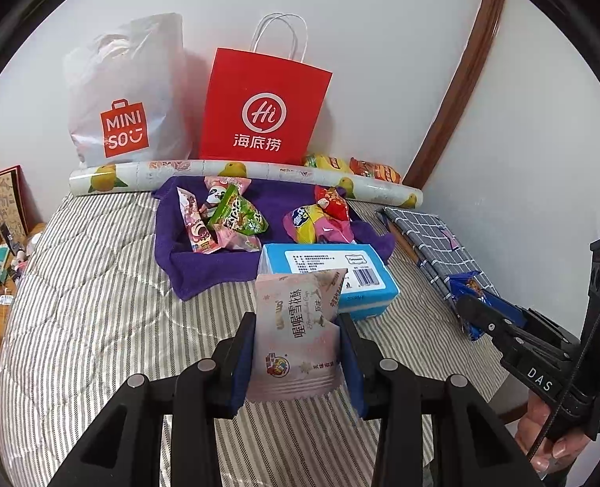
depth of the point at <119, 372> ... 15.8 centimeters
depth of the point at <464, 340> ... 32.1 centimeters
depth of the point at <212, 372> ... 6.9 centimeters
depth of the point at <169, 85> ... 29.5 centimeters
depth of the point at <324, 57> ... 44.6 centimeters
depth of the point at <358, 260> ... 29.7 centimeters
